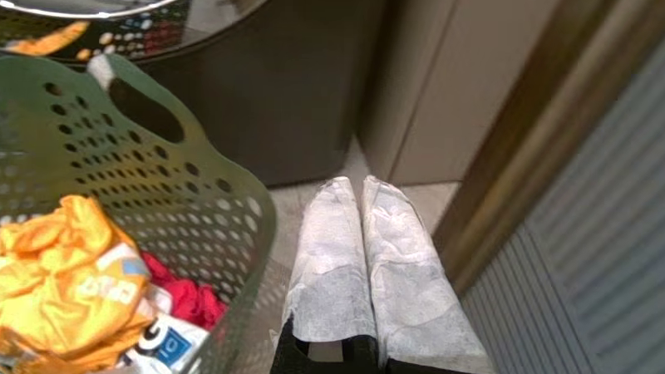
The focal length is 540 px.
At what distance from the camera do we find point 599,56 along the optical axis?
0.956 feet

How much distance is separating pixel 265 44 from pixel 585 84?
426 mm

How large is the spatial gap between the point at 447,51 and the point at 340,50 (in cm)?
13.8

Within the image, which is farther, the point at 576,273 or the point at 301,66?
the point at 301,66

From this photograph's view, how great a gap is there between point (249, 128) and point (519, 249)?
46.8 centimetres

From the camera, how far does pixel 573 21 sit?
0.301m

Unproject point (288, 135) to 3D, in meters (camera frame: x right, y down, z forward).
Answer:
(-0.067, -0.076, 0.795)

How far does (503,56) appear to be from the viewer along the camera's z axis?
0.728m

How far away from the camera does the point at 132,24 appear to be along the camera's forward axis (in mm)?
568

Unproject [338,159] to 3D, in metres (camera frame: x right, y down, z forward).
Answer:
(0.007, -0.044, 0.877)

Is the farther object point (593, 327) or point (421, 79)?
point (421, 79)

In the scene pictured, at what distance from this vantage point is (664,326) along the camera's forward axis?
0.278 metres

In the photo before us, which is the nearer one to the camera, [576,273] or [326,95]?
[576,273]

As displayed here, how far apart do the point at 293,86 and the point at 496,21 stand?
0.878 feet

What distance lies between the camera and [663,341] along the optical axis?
278mm

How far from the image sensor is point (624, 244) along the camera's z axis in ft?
0.979

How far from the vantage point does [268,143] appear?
797 mm
